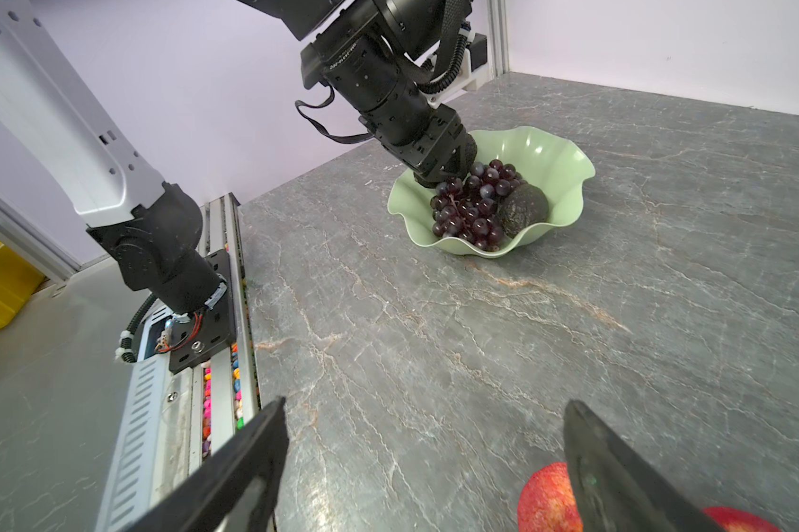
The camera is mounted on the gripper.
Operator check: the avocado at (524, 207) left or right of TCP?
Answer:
For the avocado at (524, 207), it's right.
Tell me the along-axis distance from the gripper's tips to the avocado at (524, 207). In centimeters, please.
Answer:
23.3 cm forward.
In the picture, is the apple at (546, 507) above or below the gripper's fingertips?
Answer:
In the picture, the apple at (546, 507) is below the gripper's fingertips.
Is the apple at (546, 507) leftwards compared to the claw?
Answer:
no
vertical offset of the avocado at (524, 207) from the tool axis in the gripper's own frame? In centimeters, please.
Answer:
Move the gripper 2.9 cm down.
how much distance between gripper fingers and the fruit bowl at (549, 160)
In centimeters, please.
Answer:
I'd put it at 36.8 cm.
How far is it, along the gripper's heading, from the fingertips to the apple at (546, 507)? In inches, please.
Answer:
1.0 in forward.
